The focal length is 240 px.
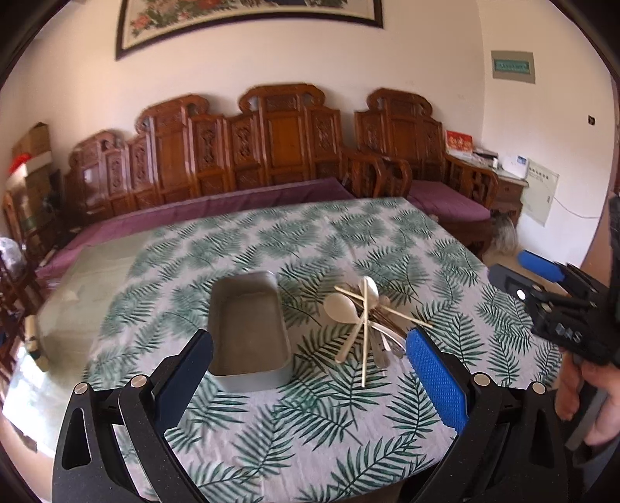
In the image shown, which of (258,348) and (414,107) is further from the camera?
(414,107)

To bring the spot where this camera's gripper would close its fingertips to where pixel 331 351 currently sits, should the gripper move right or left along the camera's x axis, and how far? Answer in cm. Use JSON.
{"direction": "right", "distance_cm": 3.3}

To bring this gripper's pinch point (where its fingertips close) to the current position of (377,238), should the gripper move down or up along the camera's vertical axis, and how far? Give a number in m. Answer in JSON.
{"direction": "up", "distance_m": 0.103}

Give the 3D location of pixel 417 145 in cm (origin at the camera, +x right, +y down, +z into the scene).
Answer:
(73.6, -81.1, 137.0)

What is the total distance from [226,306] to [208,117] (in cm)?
124.4

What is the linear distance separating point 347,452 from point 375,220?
630 millimetres

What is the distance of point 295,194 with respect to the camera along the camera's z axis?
1.190 metres

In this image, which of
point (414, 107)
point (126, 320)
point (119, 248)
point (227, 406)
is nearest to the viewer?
point (227, 406)

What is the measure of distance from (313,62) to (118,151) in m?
1.364

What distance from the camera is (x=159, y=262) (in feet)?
1.824

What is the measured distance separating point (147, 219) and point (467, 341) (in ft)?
4.739

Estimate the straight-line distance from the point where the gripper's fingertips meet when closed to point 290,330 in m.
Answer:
0.269

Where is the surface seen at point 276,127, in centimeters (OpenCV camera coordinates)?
(-19.5, -79.0, 121.8)

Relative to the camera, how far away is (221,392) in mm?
289

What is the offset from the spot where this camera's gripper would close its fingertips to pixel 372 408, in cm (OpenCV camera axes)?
(8.4, 15.9, 13.8)

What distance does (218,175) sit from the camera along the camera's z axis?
49.57 inches

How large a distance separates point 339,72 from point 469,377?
1626 millimetres

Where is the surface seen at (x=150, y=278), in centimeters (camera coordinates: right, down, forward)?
(-39.9, 3.7, 50.0)

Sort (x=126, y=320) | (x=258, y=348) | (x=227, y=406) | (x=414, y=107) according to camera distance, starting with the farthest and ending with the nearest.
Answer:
(x=414, y=107) → (x=126, y=320) → (x=258, y=348) → (x=227, y=406)

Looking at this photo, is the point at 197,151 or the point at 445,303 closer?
the point at 445,303

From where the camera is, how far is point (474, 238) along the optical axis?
3.602ft

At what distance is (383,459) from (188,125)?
5.259 feet

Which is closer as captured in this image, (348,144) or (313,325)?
(313,325)

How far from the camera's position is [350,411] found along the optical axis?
0.267 metres

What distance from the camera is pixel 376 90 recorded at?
3.897 ft

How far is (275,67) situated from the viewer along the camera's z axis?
3.456ft

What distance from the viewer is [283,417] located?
263 millimetres
